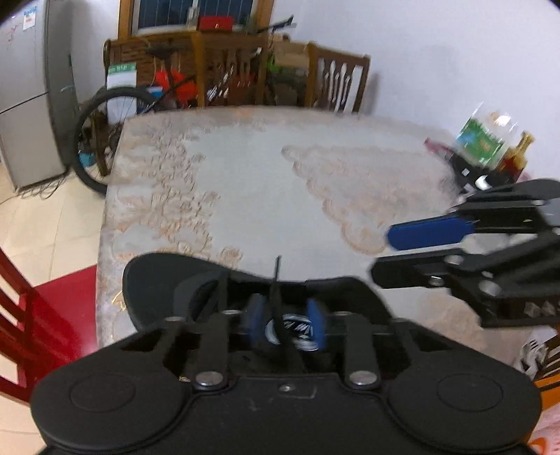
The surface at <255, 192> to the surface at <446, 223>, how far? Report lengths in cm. ~30.3 cm
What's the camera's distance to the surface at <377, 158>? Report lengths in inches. ~22.6 in
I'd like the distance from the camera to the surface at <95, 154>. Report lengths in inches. ~52.2 in
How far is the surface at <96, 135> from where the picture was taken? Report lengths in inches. ~48.9 in
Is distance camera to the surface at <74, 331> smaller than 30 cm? nope
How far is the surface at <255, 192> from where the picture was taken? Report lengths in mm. ~397 mm
